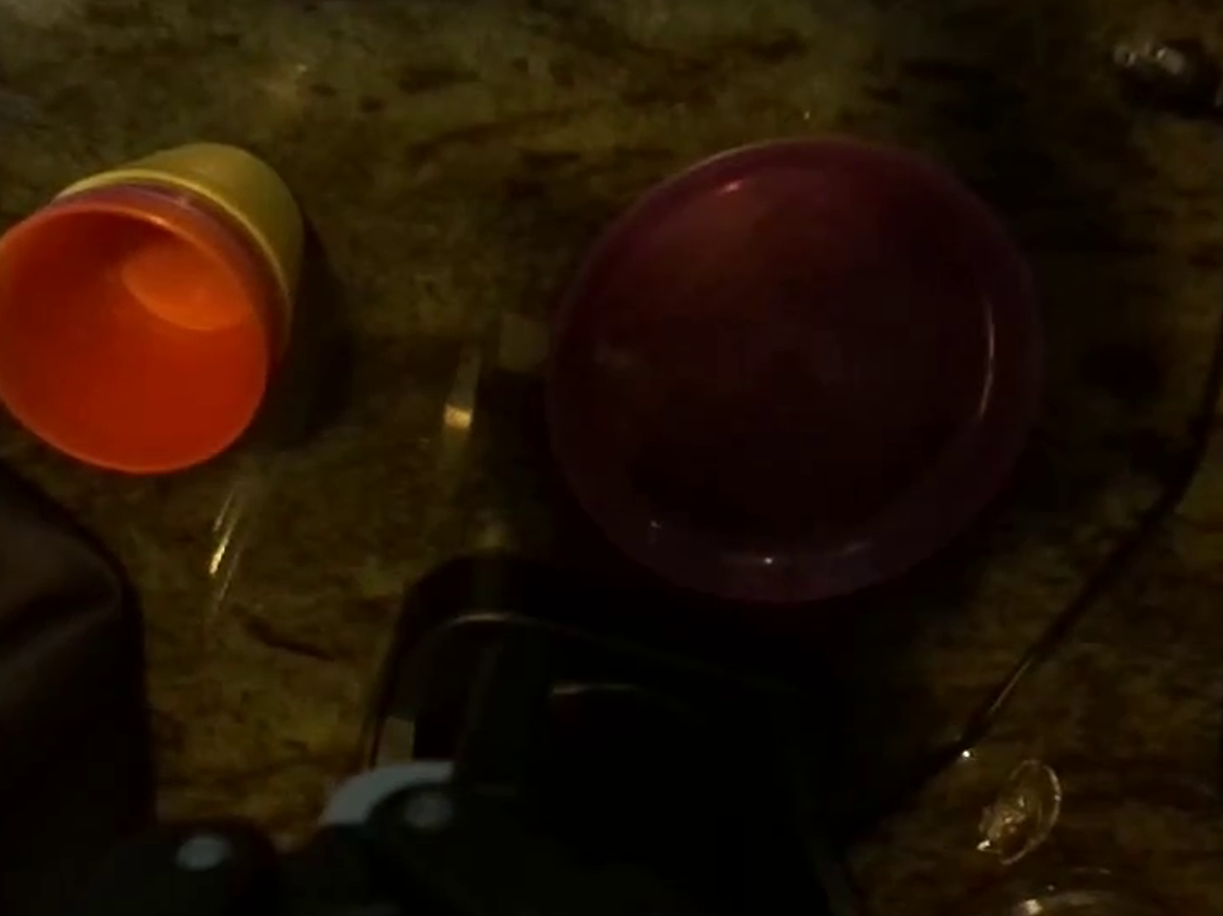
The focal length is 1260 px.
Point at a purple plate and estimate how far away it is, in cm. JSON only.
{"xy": [799, 367], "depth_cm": 48.9}
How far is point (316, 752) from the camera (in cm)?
58.2
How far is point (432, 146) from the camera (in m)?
0.444
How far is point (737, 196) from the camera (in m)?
0.455
